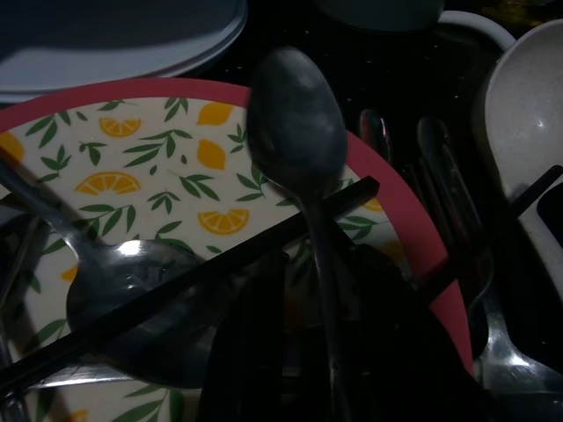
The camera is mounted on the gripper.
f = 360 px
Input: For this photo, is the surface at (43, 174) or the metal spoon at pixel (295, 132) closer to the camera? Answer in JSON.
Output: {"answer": "metal spoon at pixel (295, 132)"}
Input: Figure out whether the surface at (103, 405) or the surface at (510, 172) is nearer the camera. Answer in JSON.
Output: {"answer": "surface at (103, 405)"}
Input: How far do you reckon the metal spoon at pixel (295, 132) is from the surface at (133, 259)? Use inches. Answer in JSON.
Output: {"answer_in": 2.8}
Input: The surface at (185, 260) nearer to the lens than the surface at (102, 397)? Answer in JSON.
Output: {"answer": false}
